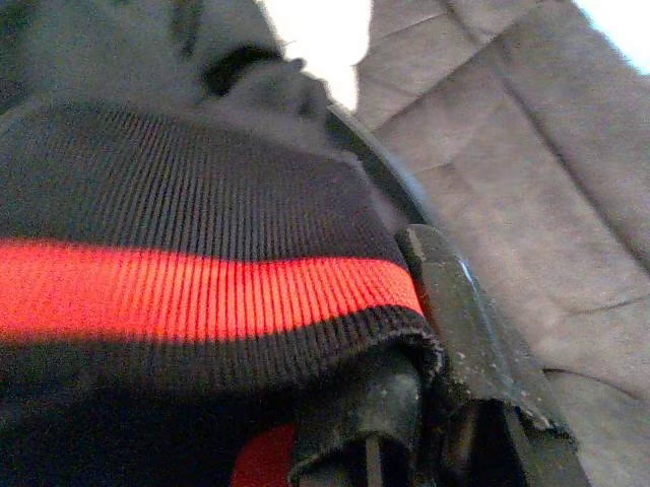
Question: The surface at <523, 85> to the surface at <244, 150>, how far, in inches? A rough figure will do. Number only.
Answer: 36

Question: Tell me how far into the scene the surface at <523, 85> sits, measured from the camera. Report lengths in inches. A rough figure will do. Number only.
Answer: 33

Question: Camera-to-surface at <244, 150> range, in inches? A rough figure will do. Number only.
Answer: 3

Question: Measure the straight-line distance from the surface at <294, 210> to the surface at <509, 102>. Report lengths in inches. A rough figure will do. Number only.
Answer: 36

